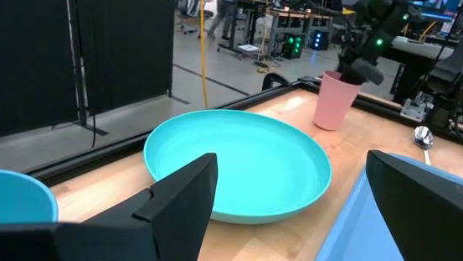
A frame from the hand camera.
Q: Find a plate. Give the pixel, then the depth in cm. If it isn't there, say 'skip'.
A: (239, 160), 41 cm
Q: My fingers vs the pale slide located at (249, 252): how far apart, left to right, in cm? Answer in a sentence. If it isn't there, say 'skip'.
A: skip
